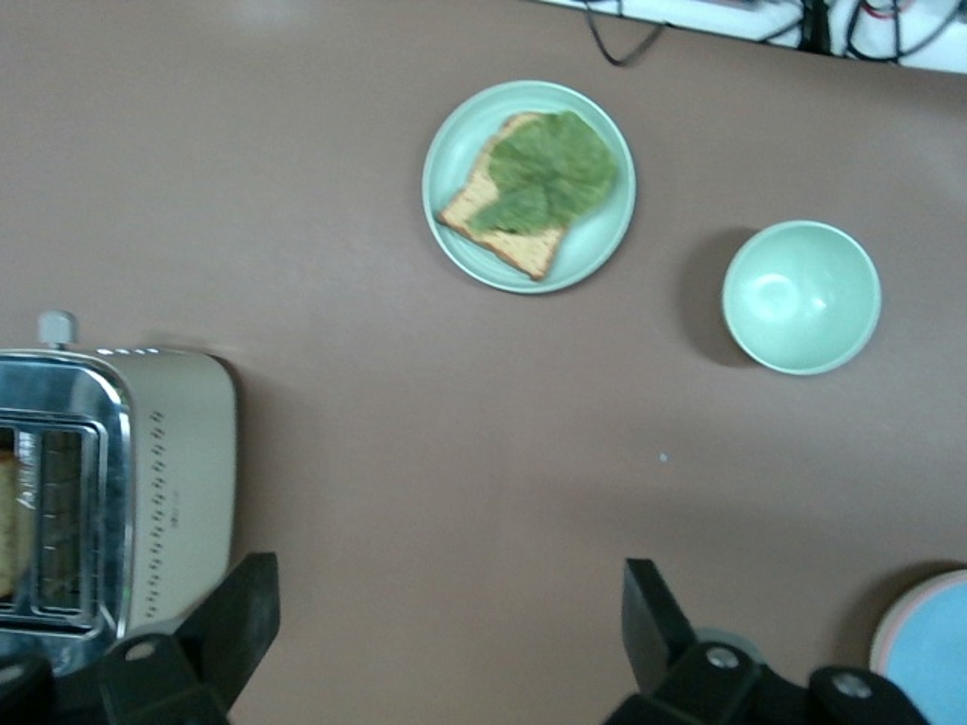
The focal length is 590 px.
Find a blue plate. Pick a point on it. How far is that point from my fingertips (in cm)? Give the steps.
Where the fingertips would meet: at (451, 590), depth ≈ 16.4 cm
Blue plate: at (593, 240), depth ≈ 56.0 cm
Ahead = object depth - fingertip depth = 56.0 - 16.4 = 39.6 cm
Right of the fingertips ≈ 11.0 cm
Down from the fingertips ≈ -18.5 cm
Straight-line distance = √(ahead² + right² + down²) = √(39.6² + 11.0² + (-18.5)²) = 45.1 cm
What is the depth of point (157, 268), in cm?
59.7
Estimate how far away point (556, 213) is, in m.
0.544
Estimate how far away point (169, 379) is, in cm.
48.8
